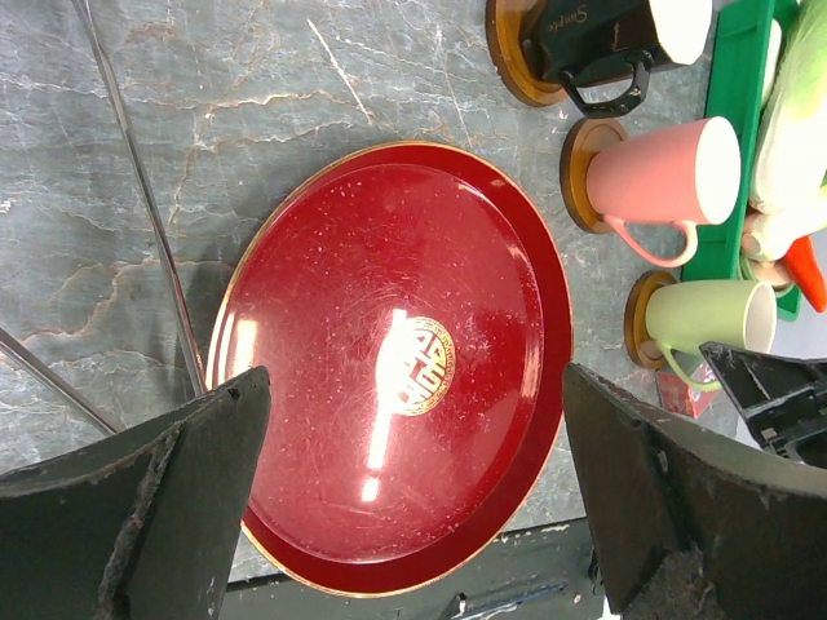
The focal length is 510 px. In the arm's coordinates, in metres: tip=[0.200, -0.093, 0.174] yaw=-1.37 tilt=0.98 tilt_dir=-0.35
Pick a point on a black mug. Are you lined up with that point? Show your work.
Black mug: pixel (582, 44)
Going straight down, the gripper lands at: (234, 328)
Gap right in the picture ≈ 0.222 m
Gap up in the picture ≈ 0.188 m
Picture right, in the arm's axes = (cos(yaw), sin(yaw)) = (cos(-1.37), sin(-1.37)) = (0.199, -0.980)
Picture up, in the arm's axes = (-sin(yaw), cos(yaw)) = (0.980, 0.199)
Move = gap right · picture right + gap up · picture up = 0.222 · (0.199, -0.980) + 0.188 · (0.980, 0.199) = (0.228, -0.180) m
New position = tip + move = (0.200, -0.093) + (0.228, -0.180) = (0.428, -0.273) m
Distance to move = √(0.228² + (-0.180)²) = 0.290 m
Lined up (within 0.02 m)? 0.290 ≥ 0.02, so no
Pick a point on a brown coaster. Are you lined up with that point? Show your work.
Brown coaster: pixel (589, 136)
Going straight down, the gripper lands at: (234, 328)
Gap right in the picture ≈ 0.317 m
Gap up in the picture ≈ 0.152 m
Picture right, in the arm's axes = (cos(yaw), sin(yaw)) = (cos(-1.37), sin(-1.37)) = (0.199, -0.980)
Picture up, in the arm's axes = (-sin(yaw), cos(yaw)) = (0.980, 0.199)
Move = gap right · picture right + gap up · picture up = 0.317 · (0.199, -0.980) + 0.152 · (0.980, 0.199) = (0.212, -0.280) m
New position = tip + move = (0.200, -0.093) + (0.212, -0.280) = (0.412, -0.373) m
Distance to move = √(0.212² + (-0.280)²) = 0.351 m
Lined up (within 0.02 m)? 0.351 ≥ 0.02, so no
